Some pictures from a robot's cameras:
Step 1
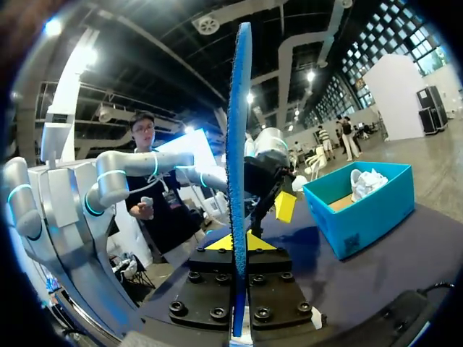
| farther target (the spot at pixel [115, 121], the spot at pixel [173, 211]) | The spot at pixel [115, 121] |
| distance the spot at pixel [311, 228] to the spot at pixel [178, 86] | 6.06 m |
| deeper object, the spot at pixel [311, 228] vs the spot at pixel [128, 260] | The spot at pixel [128, 260] |
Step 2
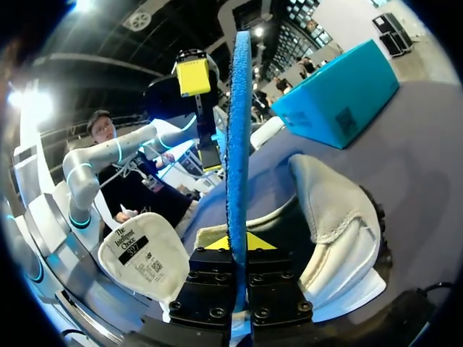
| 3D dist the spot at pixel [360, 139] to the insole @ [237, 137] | 0.28 m |
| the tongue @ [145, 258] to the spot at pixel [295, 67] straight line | 7.33 m |
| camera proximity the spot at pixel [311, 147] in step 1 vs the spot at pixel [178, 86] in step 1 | The spot at pixel [178, 86] in step 1 |
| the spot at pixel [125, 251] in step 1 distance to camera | 2.01 m |
